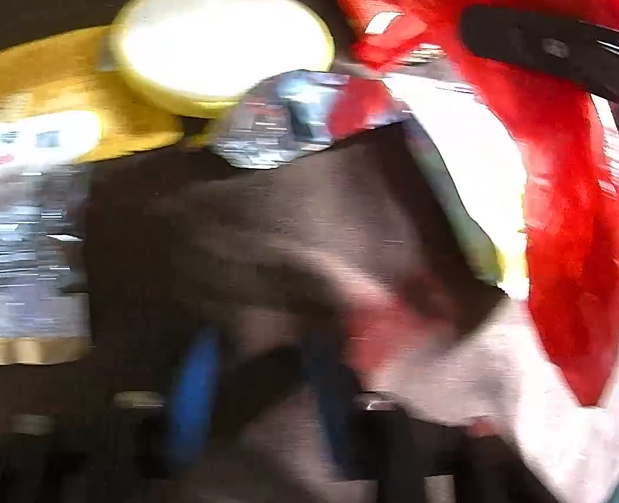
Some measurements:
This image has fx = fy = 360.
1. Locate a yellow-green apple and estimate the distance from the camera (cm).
I can't spot any yellow-green apple.
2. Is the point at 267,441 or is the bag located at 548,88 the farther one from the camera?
Measured from the camera, the farther of the point at 267,441 and the bag located at 548,88 is the point at 267,441.
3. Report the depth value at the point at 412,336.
As far as I can tell, the point at 412,336 is 13.4 centimetres from the camera.
